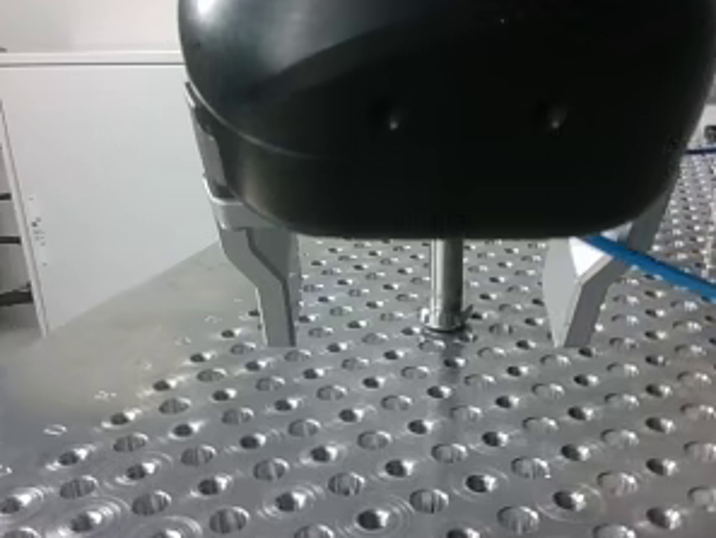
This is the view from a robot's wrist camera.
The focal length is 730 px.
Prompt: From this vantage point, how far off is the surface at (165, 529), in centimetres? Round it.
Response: 16 centimetres, roughly.

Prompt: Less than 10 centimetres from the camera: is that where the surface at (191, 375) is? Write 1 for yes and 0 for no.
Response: 0

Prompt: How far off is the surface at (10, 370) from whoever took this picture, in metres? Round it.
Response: It's 0.24 metres away.

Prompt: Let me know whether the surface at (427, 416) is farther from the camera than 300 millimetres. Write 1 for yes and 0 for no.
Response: 0

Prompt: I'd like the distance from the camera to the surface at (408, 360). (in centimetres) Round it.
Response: The camera is 23 centimetres from the surface at (408, 360).

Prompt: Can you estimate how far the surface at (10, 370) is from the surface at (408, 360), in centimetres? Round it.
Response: Close to 13 centimetres.

